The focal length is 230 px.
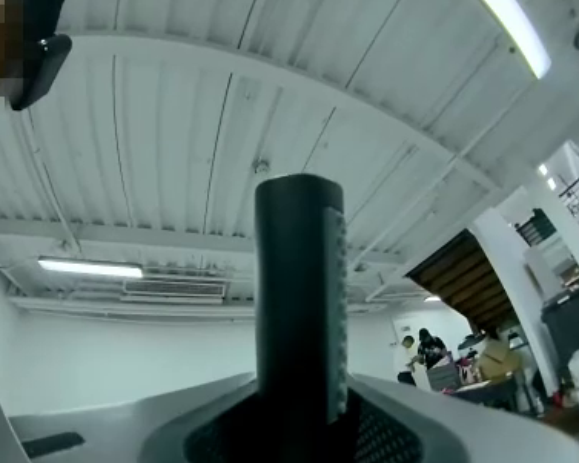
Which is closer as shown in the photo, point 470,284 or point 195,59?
point 195,59

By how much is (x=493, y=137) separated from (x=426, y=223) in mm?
1304

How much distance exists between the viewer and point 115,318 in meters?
2.769

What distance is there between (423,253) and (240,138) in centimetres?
265.4

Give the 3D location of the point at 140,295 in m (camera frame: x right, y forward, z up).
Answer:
(-1.856, 2.546, -0.738)

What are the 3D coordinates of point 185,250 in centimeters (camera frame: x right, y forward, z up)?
(-100.7, 214.1, -16.8)

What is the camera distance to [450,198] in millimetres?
2351

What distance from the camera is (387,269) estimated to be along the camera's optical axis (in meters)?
3.462

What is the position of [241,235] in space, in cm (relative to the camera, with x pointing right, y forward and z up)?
(-49.5, 239.9, -3.5)

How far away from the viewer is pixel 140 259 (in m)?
2.444

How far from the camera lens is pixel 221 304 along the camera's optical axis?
3.096 meters

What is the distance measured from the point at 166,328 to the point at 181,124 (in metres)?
2.790

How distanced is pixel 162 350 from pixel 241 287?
57.38 inches

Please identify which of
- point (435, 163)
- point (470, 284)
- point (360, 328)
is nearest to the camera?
point (435, 163)

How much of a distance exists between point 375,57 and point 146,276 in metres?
2.850

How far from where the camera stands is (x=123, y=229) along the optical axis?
1.998m

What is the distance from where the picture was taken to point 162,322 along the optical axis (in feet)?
9.814

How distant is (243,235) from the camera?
2.403m

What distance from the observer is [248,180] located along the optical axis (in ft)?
6.204

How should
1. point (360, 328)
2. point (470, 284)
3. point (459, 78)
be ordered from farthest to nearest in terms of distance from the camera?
point (360, 328), point (470, 284), point (459, 78)

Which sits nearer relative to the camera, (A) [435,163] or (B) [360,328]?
(A) [435,163]

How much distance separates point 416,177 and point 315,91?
140.0 cm

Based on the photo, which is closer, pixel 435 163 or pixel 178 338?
pixel 435 163
